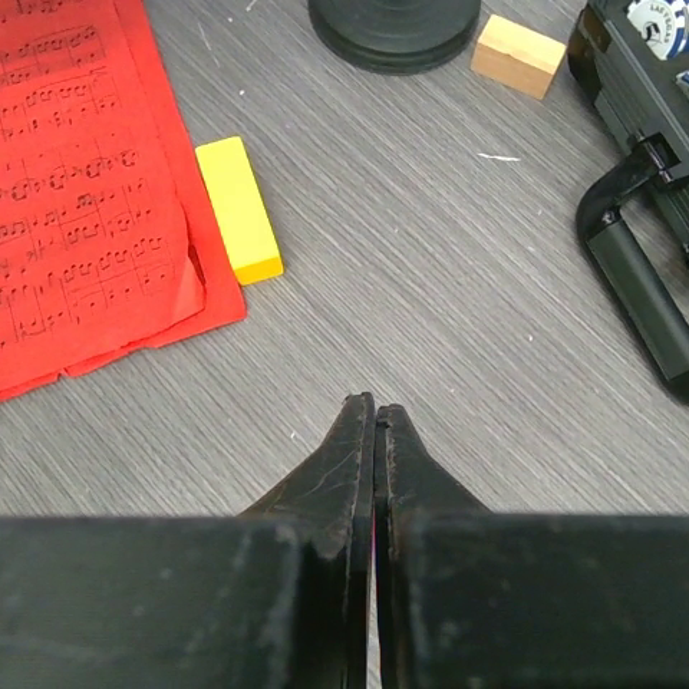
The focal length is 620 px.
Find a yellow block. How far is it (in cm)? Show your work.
Position in the image: (247, 233)
Opposite edges: (217, 142), (262, 278)
Apparent span = sqrt((262 - 217)**2 + (278 - 142)**2) = 143 px
Physical span ~ 7.8 cm
Depth = focal length * physical span / apparent span = 620 * 7.8 / 143 = 33.8 cm
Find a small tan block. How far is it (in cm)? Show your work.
Position in the image: (517, 56)
Opposite edges: (479, 40), (554, 72)
Apparent span = sqrt((554 - 479)**2 + (72 - 40)**2) = 82 px
Physical span ~ 4.9 cm
Depth = focal length * physical span / apparent span = 620 * 4.9 / 82 = 37.0 cm
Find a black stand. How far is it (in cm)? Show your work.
Position in the image: (395, 36)
Opposite edges: (320, 37), (471, 37)
Apparent span = 471 - 320 = 151 px
Physical span ~ 9.3 cm
Depth = focal length * physical span / apparent span = 620 * 9.3 / 151 = 38.2 cm
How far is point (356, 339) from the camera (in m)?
0.332
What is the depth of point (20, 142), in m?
0.349
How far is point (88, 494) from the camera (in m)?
0.299
